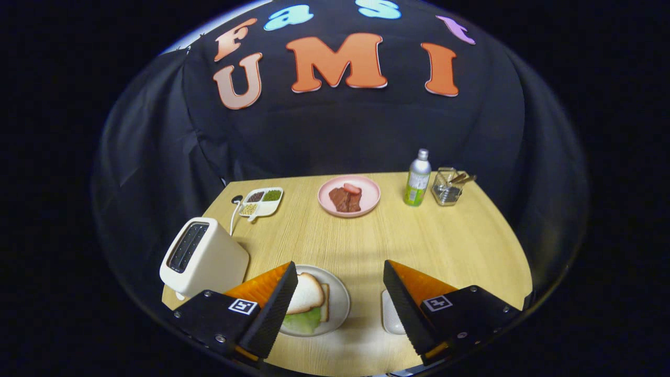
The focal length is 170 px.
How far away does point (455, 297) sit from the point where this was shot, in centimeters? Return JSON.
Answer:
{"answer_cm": 6.1}
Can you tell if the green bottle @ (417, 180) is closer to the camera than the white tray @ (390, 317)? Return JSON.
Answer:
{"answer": false}
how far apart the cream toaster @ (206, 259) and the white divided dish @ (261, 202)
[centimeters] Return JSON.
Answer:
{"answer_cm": 34.5}
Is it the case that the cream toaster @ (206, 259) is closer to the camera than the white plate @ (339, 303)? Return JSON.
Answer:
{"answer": true}
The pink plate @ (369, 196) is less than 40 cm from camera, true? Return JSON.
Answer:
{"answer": false}
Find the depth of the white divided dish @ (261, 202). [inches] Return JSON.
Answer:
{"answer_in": 21.5}
